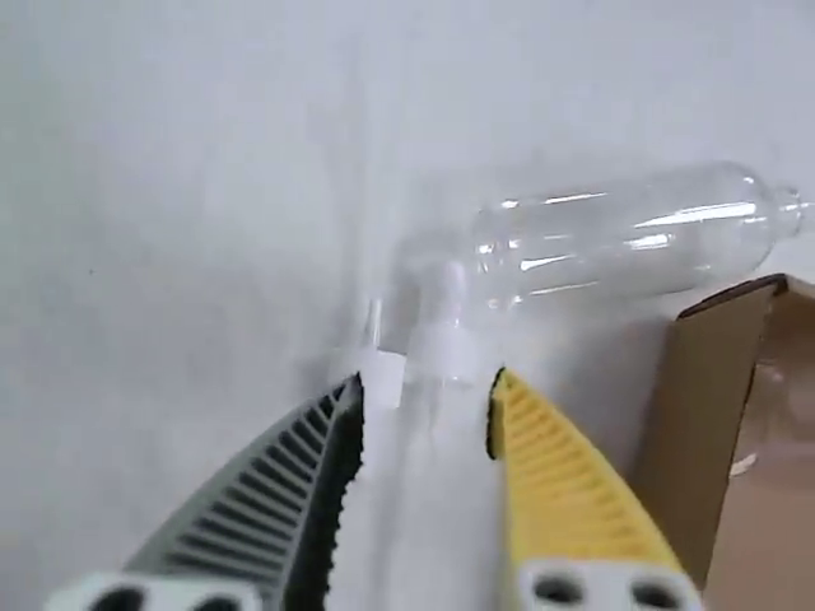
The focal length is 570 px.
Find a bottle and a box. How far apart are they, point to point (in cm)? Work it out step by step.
Bottle: pixel (694, 225), depth ≈ 22.1 cm
Box: pixel (740, 531), depth ≈ 19.0 cm
Gap in the image plane ≈ 10.5 cm
Depth gap = 22.1 − 19.0 = 3.1 cm
Straight-line distance = √(gap in the image plane² + depth gap²) = √(10.5² + 3.1²) = 10.9 cm
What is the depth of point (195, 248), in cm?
19.0
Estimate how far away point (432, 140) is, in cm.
21.4
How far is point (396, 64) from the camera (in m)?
0.221
